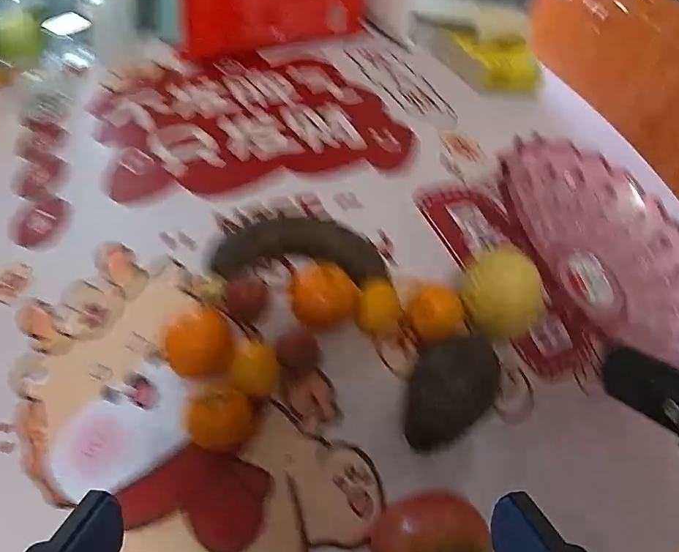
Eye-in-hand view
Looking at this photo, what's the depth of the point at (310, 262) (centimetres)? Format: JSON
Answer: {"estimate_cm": 34.4}
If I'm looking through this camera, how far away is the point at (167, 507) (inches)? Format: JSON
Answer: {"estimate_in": 8.5}
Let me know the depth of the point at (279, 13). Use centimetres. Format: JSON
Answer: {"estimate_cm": 52.6}
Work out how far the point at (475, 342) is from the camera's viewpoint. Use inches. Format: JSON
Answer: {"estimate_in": 10.8}
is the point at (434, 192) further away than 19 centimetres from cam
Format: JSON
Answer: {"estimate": true}
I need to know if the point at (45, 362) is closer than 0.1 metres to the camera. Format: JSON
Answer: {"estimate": false}
